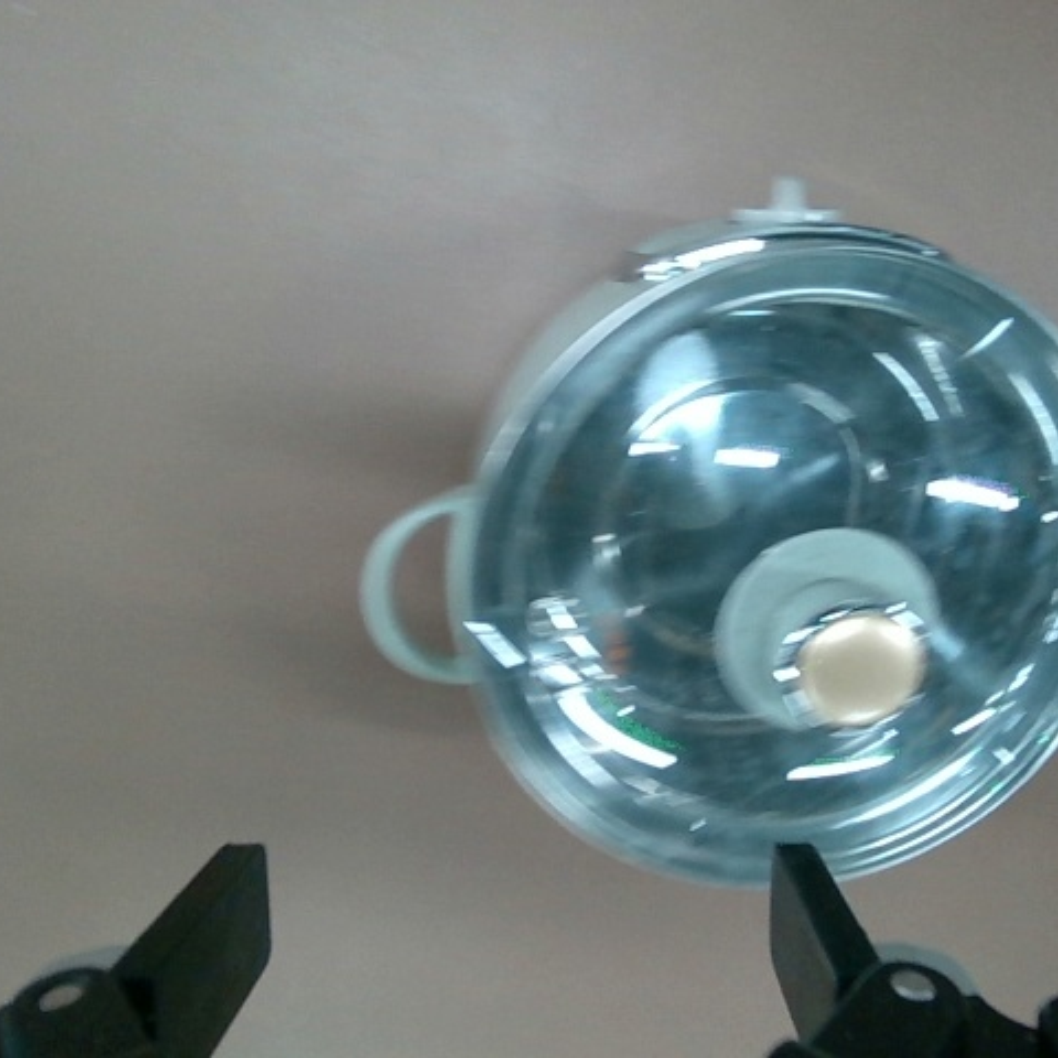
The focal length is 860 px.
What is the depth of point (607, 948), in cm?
50.6
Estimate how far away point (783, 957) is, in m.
0.143
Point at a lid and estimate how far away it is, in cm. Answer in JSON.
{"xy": [796, 571], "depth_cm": 26.4}
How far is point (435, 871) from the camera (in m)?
0.484
